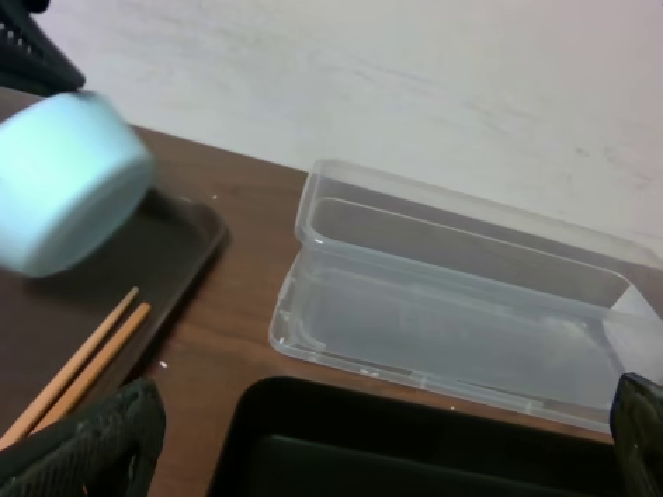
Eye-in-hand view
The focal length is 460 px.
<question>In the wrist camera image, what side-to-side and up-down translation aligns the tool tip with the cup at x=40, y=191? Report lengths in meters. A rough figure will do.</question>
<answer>0.17 m left; 0.01 m up.</answer>
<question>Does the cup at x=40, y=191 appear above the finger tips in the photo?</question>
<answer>Yes.</answer>
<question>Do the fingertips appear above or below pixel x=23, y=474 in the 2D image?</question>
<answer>Above.</answer>
